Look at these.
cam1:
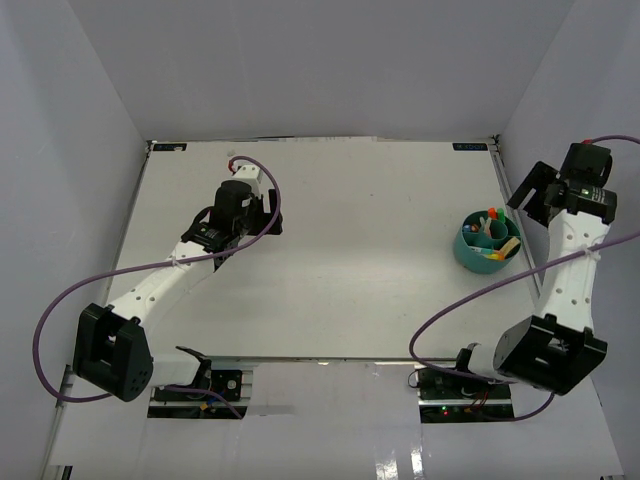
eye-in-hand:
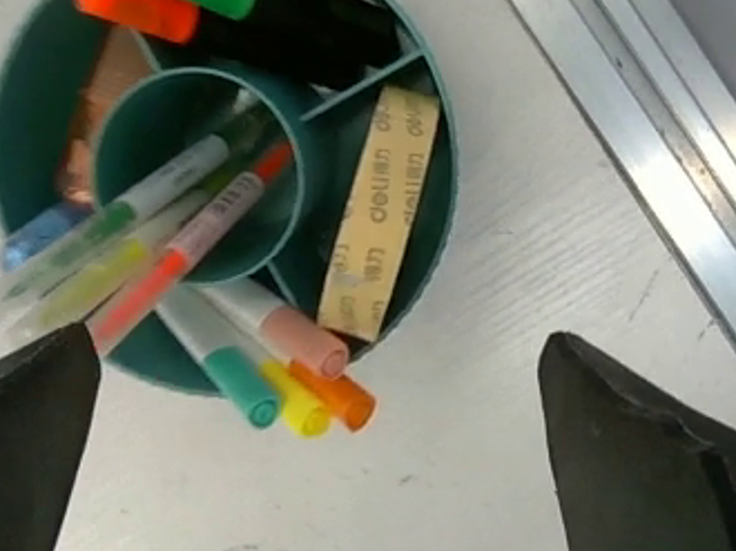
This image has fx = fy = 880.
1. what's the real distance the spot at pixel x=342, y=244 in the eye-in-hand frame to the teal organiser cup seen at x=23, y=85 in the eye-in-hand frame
123 millimetres
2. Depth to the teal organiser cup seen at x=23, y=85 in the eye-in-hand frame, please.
281 millimetres
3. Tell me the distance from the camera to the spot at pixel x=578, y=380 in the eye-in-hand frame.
131 millimetres
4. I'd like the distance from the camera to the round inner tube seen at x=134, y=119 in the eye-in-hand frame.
258 millimetres
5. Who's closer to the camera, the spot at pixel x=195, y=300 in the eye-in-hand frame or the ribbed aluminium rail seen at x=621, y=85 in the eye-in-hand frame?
the spot at pixel x=195, y=300 in the eye-in-hand frame
